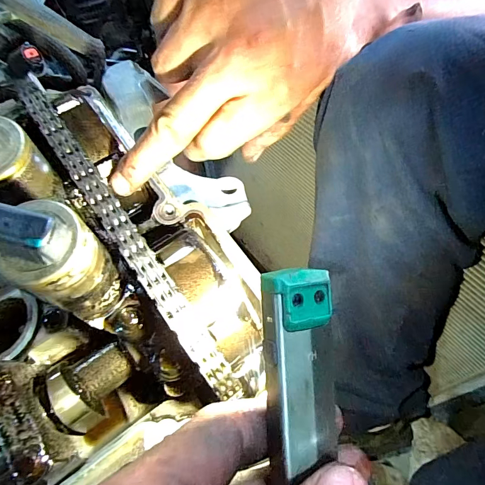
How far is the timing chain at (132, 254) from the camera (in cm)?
16.8
